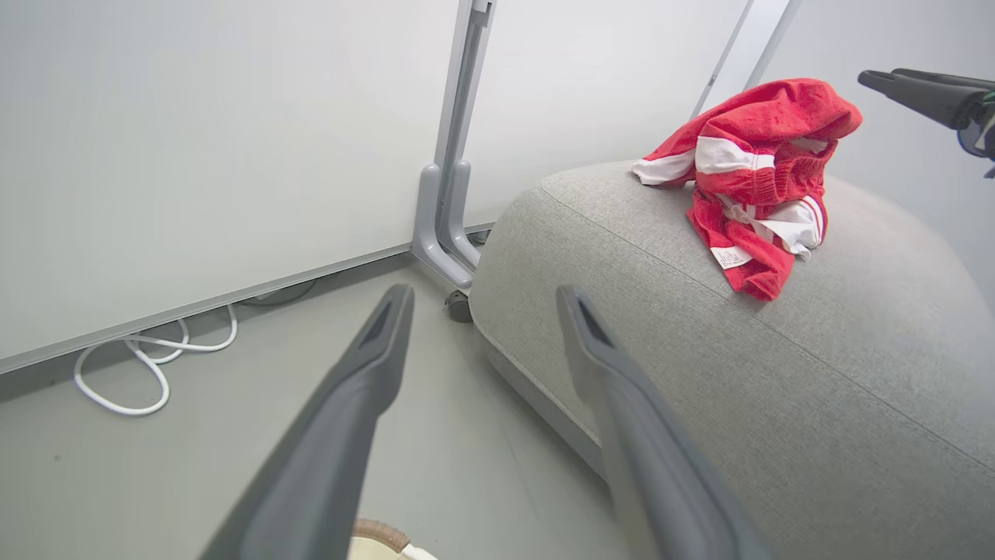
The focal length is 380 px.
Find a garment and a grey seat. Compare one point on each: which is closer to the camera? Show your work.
Garment: at (755, 146), depth ≈ 36.3 cm
Grey seat: at (827, 383), depth ≈ 28.4 cm
Comparison: 28.4 < 36.3
Answer: grey seat
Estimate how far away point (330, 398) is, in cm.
7.1
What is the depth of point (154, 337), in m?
0.529
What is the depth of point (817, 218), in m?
0.378
